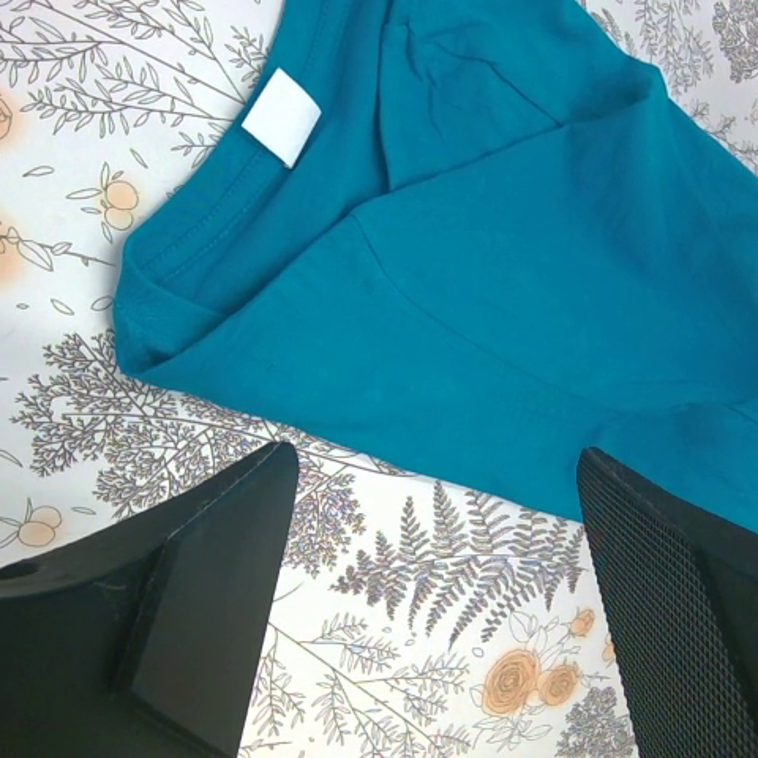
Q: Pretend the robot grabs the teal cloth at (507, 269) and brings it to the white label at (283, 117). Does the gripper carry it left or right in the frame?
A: Left.
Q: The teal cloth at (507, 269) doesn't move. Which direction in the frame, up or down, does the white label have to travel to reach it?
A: Down.
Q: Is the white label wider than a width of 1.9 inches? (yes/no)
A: No.
